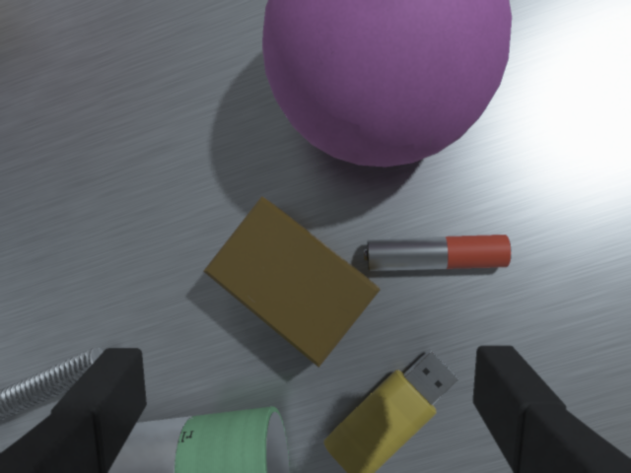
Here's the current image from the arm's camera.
Robot, how far forward along the gripper's pointing direction is the battery seen at (438, 252) from your fingertips (mm)?
Answer:
51 millimetres
wrist view, how much up or down to line the jaws with the ball (mm)?
Answer:
65 millimetres up
The block — how much sideways and how much up or down to line up (mm)?
Answer:
5 millimetres to the left, then 8 millimetres up
how far r the fingers from point (158, 34)
Use mm.
Answer:
139 millimetres
Where do I need to move, side to side and up and down, to be pointing at the plug (mm)?
Answer:
25 millimetres to the right, then 35 millimetres down
Need to align with the battery seen at (438, 252): what's my horizontal and vertical correction (mm)?
Answer:
40 millimetres to the right, then 14 millimetres up
In the approach direction, what's the distance between the fingertips and the plug (mm)?
Answer:
39 millimetres
Up or down in my own frame, to aim at point (206, 439)?
Answer:
down
